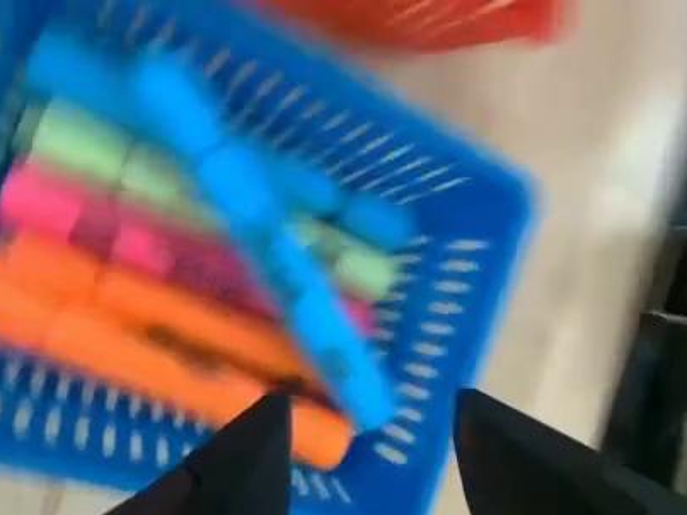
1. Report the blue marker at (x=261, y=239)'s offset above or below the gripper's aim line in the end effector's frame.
2.3 centimeters up
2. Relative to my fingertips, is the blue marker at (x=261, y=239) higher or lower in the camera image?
higher
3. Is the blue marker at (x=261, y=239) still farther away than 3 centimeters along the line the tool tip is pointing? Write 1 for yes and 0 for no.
1
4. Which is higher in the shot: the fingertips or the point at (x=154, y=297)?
the point at (x=154, y=297)
